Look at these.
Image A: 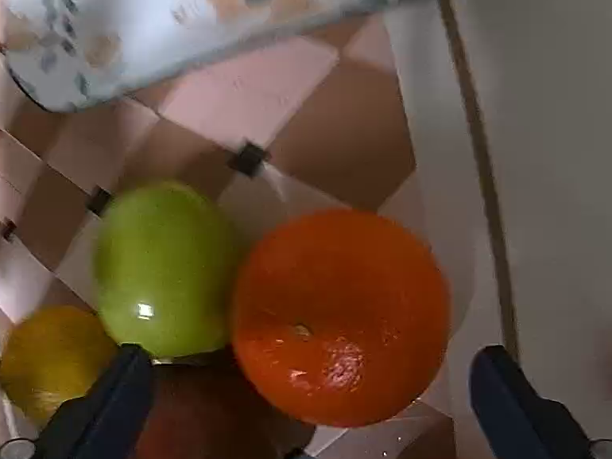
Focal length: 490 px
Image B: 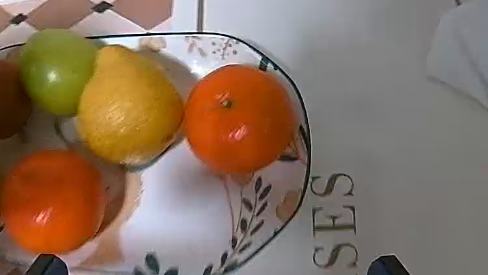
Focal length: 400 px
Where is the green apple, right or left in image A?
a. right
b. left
b. left
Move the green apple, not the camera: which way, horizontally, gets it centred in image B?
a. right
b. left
a. right
